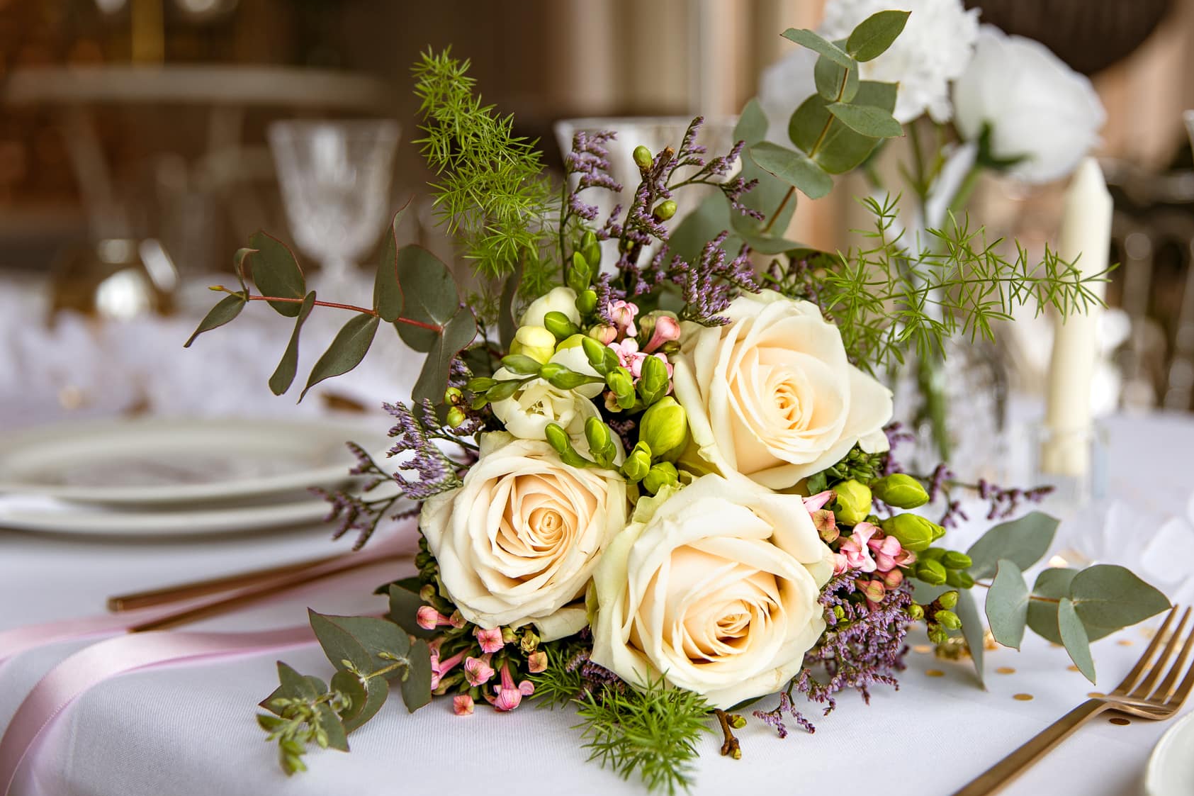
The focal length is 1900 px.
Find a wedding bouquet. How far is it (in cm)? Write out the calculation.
Location: (668, 441)
Endpoints: (356, 470), (1089, 296)
Apparent size = √((1089 − 356)² + (470 − 296)²) = 753 px
Physical size ≈ 28.1 cm
Distance = focal length × physical size / apparent size = 1900 × 28.1 / 753 = 70.9 cm
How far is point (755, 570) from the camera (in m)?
0.68
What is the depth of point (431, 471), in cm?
70.3
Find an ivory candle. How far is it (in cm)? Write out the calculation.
Location: (1077, 327)
Endpoints: (1063, 474), (1092, 158)
Apparent size = √((1092 − 1063)² + (474 − 158)²) = 317 px
Physical size ≈ 15.2 cm
Distance = focal length × physical size / apparent size = 1900 × 15.2 / 317 = 91.1 cm
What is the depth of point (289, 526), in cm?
95.3
